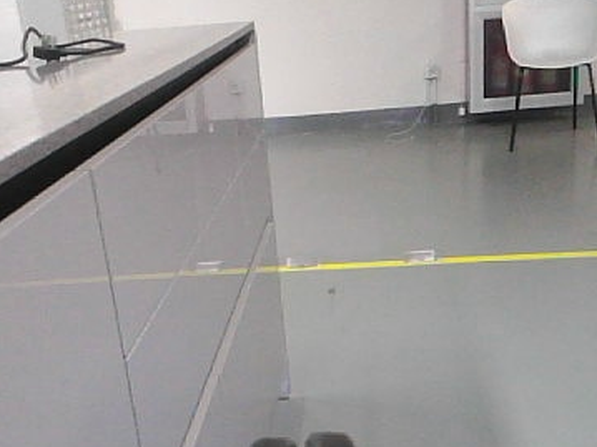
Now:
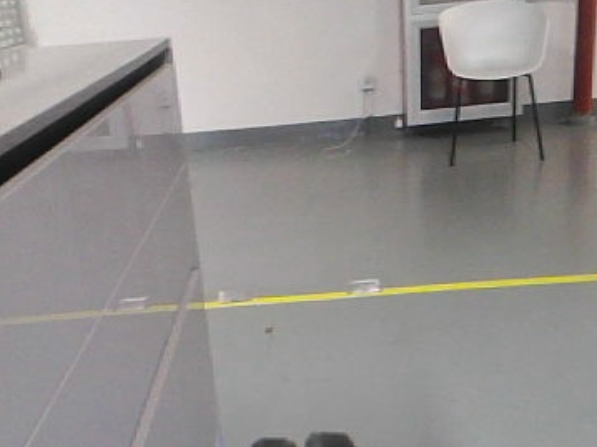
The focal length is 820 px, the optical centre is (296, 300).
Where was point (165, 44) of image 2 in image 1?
[250, 26]
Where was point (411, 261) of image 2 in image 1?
[466, 236]
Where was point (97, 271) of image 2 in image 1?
[204, 196]
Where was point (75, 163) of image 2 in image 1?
[192, 111]
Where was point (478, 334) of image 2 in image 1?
[524, 299]
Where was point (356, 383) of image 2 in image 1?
[409, 336]
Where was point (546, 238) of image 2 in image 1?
out of view
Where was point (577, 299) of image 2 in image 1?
out of view
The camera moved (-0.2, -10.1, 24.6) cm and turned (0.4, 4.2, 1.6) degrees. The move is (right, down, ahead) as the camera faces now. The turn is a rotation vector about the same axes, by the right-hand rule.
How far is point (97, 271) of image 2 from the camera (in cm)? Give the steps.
In image 1: (204, 196)
Lens distortion: small
Without the rotation = (204, 196) rotated by (-0.4, -4.2, -1.6) degrees = (140, 204)
Disparity in y = 204 − 271 = -67 px
Pixels from centre = 204 − 300 = -96 px
Depth = (focal length × move down − pixels from centre × move ahead) / disparity = (820 × (-10.1) − (-96) × 24.6) / (-67) = (-8282 − (-2361.6)) / (-67) = -5920.4 / (-67) = 88.4 cm
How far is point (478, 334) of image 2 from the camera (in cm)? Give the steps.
In image 1: (524, 299)
Lens distortion: small
Without the rotation = (524, 299) rotated by (-0.4, -4.2, -1.6) degrees = (460, 299)
Disparity in y = 299 − 334 = -35 px
Pixels from centre = 299 − 300 = -1 px
Depth = (focal length × move down − pixels from centre × move ahead) / disparity = (820 × (-10.1) − (-1) × 24.6) / (-35) = (-8282 − (-24.6)) / (-35) = -8257.4 / (-35) = 235.9 cm
